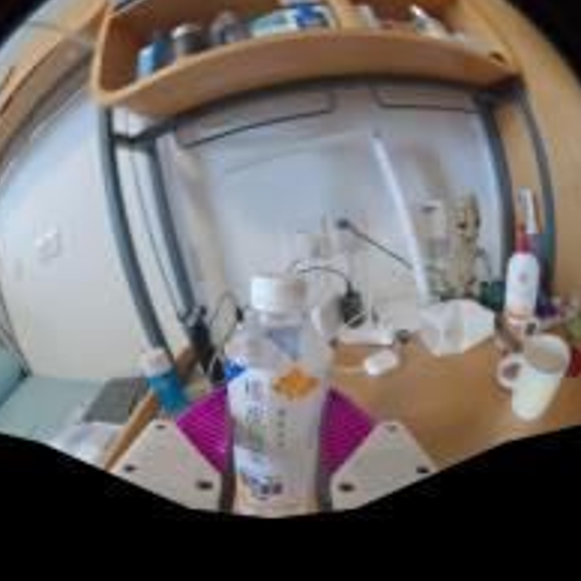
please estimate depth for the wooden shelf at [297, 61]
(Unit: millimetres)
About 272 mm
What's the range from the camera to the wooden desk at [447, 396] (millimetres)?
About 291 mm
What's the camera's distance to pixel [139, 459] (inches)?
About 2.5 in
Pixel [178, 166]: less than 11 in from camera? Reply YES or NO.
NO
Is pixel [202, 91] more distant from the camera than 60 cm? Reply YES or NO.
NO
